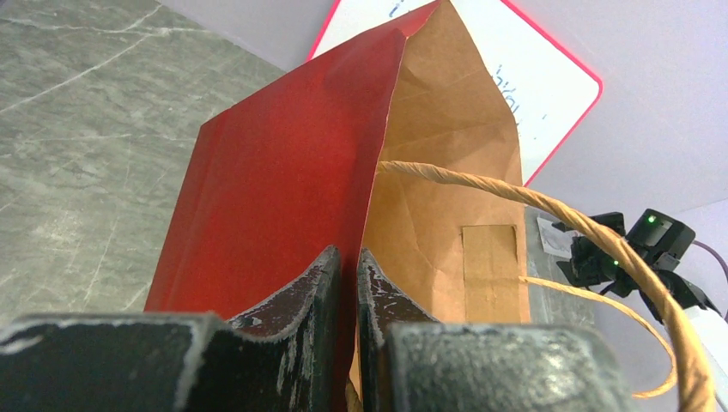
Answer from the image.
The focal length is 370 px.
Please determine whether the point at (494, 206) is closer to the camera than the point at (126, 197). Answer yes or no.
Yes.
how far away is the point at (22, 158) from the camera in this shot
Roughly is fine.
Roughly 36 cm.
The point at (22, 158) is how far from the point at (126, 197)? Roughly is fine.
Roughly 10 cm.
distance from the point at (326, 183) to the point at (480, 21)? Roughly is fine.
Roughly 42 cm.
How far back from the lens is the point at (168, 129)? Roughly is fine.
Roughly 45 cm.
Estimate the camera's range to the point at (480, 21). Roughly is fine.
Roughly 48 cm.
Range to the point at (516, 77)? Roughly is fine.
Roughly 53 cm.
